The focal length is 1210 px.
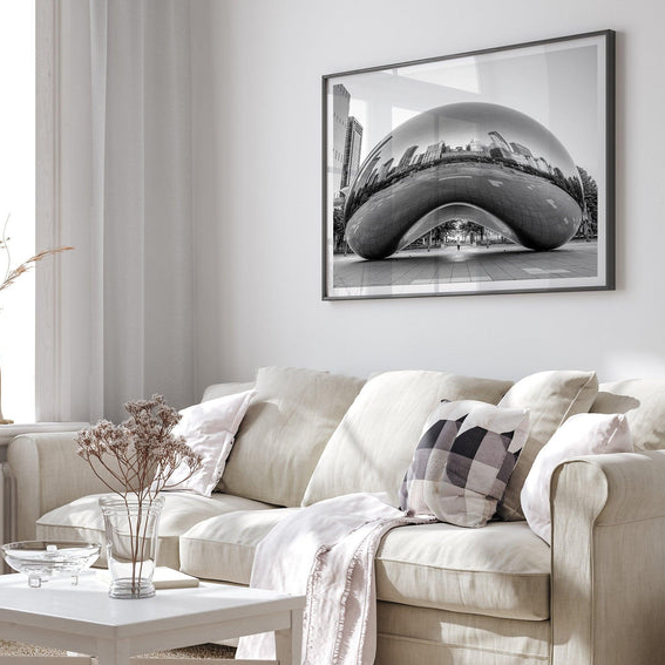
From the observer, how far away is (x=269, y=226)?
198 inches

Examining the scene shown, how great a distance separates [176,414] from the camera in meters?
2.64

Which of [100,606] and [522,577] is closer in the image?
[100,606]

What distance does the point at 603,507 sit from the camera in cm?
290

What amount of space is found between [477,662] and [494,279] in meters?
1.61

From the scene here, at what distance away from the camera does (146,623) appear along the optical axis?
2.31 meters

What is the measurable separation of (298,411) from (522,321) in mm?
856

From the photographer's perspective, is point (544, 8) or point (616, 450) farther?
point (544, 8)

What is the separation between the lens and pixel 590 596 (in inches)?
115

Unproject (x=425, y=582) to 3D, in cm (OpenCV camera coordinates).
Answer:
(24, 65, 315)

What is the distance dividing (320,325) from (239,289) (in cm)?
48

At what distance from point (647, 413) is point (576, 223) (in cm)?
85

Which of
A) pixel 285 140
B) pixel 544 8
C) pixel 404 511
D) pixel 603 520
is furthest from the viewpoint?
pixel 285 140

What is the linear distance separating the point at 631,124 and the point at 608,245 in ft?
1.33

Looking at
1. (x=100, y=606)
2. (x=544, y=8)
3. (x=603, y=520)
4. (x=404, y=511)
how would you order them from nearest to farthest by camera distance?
1. (x=100, y=606)
2. (x=603, y=520)
3. (x=404, y=511)
4. (x=544, y=8)

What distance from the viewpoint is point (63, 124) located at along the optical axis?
190 inches

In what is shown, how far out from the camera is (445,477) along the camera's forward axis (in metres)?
3.43

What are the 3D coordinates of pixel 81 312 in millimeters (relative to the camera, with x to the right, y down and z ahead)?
(-1010, -80, 4877)

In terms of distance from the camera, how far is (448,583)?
3.10 meters

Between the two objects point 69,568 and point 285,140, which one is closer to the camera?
point 69,568

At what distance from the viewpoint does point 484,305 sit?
172 inches

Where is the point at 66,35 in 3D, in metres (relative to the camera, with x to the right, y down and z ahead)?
(-1.07, -1.19, 4.87)

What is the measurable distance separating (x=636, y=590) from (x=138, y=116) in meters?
2.98
